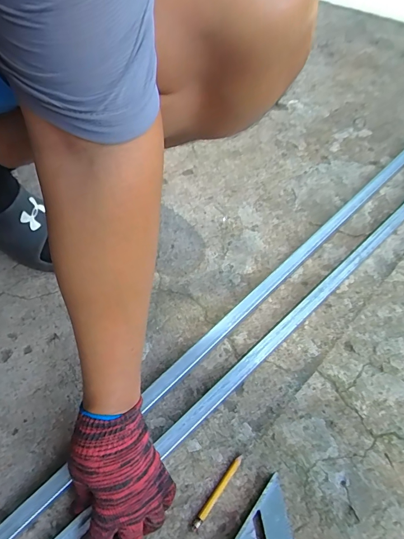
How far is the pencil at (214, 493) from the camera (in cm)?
40.9
